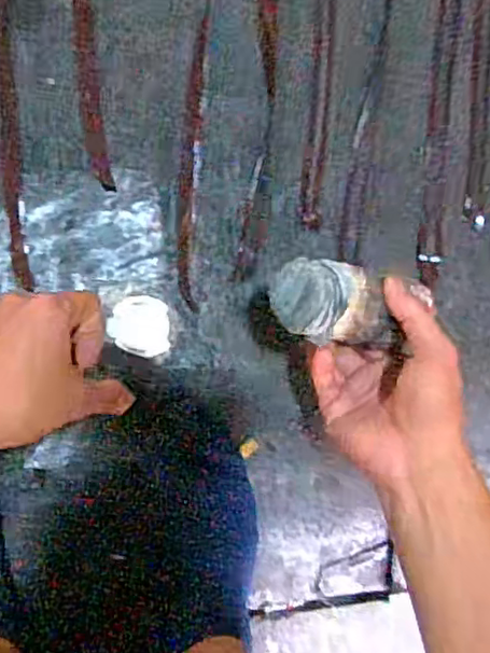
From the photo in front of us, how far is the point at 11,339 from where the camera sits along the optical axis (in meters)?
0.35

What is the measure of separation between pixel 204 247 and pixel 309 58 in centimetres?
17.8

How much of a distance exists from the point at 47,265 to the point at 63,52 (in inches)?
6.83

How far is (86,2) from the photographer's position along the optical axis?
0.52m

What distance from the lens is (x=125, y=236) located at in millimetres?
530

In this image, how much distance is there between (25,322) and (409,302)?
0.25 m

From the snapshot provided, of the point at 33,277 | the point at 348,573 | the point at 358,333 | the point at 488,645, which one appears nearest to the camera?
the point at 488,645

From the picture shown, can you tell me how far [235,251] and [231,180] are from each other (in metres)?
0.06

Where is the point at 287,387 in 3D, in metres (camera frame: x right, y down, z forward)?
(0.032, 0.053, 0.572)

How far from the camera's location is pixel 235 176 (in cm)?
55.4

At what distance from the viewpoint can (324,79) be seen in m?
0.57

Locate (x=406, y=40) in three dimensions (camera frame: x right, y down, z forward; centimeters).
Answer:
(12.8, -23.8, 58.3)

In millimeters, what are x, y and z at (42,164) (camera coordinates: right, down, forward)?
(-167, -133, 513)

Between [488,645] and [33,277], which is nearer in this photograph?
[488,645]

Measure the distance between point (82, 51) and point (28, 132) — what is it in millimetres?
79

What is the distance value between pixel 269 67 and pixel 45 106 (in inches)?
7.44

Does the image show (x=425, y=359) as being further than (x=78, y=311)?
Yes

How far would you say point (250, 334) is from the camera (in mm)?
562

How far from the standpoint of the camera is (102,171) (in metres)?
0.53

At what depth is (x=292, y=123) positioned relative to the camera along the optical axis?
563mm

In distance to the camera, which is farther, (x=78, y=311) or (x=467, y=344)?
(x=467, y=344)

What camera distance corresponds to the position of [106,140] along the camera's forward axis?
0.53 m

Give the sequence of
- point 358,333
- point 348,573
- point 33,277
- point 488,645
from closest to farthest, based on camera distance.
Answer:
point 488,645, point 358,333, point 33,277, point 348,573
